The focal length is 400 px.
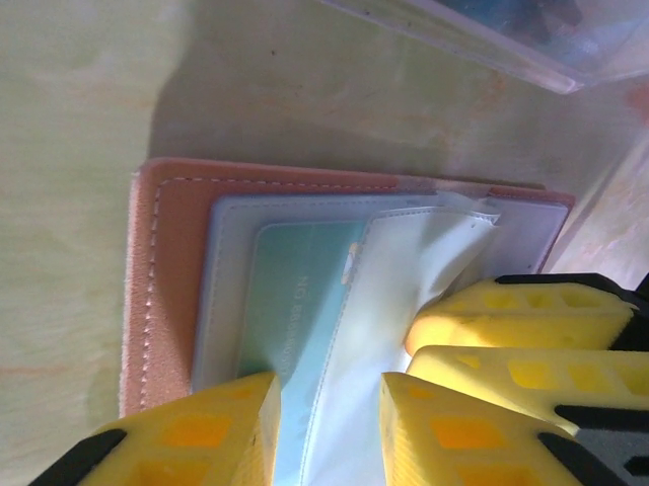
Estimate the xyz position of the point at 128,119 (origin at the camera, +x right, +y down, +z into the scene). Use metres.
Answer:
(-0.031, -0.019, 0.062)

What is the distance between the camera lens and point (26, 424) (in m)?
0.073

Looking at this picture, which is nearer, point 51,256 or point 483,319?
point 51,256

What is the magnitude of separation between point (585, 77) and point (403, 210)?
7.9 cm

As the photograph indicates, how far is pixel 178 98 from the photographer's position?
65mm

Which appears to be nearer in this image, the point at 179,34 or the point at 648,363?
the point at 179,34

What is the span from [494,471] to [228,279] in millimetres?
55

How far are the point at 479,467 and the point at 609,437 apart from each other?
42 mm

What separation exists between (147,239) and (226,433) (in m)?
0.035

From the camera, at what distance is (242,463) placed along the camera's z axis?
0.059 m

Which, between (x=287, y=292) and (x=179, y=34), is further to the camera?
(x=287, y=292)

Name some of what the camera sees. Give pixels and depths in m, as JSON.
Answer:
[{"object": "teal card", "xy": [289, 304], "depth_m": 0.090}, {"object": "card holder", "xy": [167, 273], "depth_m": 0.072}]

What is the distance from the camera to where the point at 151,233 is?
6.8 cm

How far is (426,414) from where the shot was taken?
0.228 ft

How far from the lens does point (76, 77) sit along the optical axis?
56mm

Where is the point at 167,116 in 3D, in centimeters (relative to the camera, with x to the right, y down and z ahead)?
(-2.6, -2.1, 6.5)

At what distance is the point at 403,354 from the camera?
0.133 meters

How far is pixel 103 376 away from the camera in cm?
7.8
